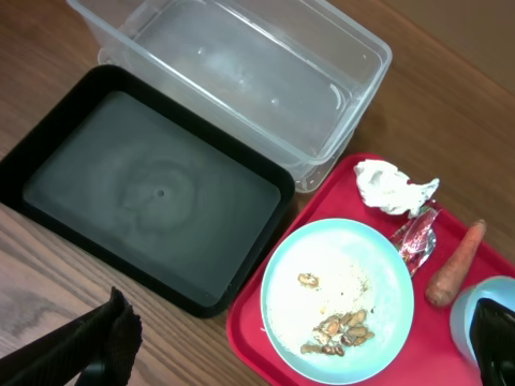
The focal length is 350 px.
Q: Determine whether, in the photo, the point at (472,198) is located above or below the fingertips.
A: Above.
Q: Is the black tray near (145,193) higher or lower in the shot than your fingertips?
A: Higher.
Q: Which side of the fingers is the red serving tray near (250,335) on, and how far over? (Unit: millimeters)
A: 61 to the left
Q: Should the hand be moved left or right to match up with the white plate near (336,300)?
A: right
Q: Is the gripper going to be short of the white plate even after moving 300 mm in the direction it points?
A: No.
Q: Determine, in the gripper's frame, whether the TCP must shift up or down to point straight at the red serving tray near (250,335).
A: down
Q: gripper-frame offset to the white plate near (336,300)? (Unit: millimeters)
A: 36 to the right, 221 down, 242 forward
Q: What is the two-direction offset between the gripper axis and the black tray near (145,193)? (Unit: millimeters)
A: 187 to the left, 106 down
